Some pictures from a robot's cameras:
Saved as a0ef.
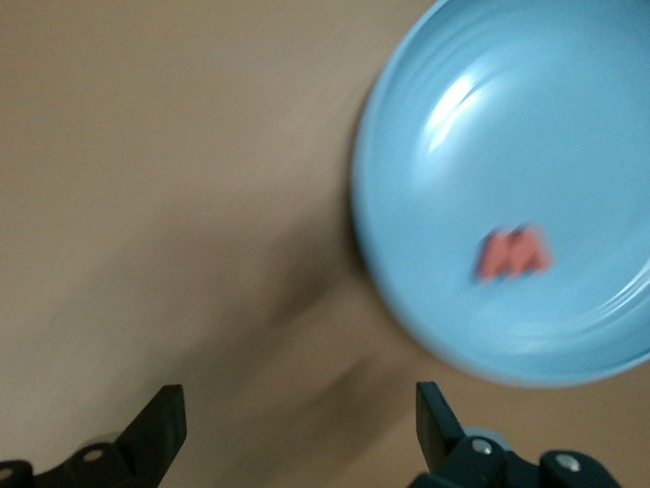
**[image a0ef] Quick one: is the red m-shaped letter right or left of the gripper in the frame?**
right

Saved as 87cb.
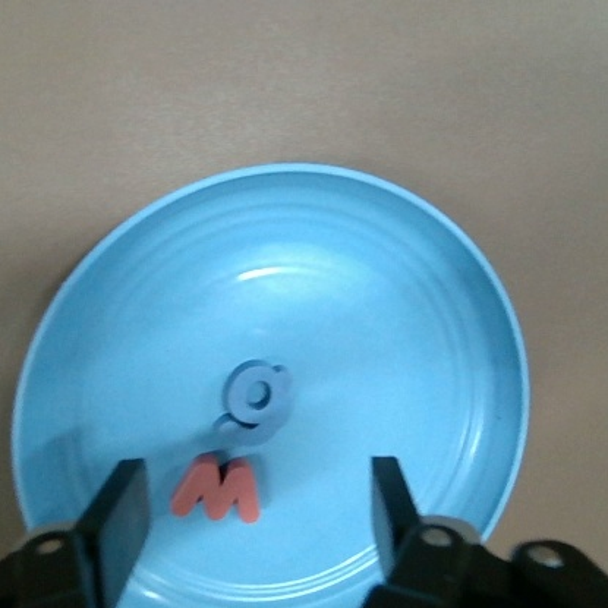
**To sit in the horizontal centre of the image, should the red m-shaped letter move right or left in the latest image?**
right

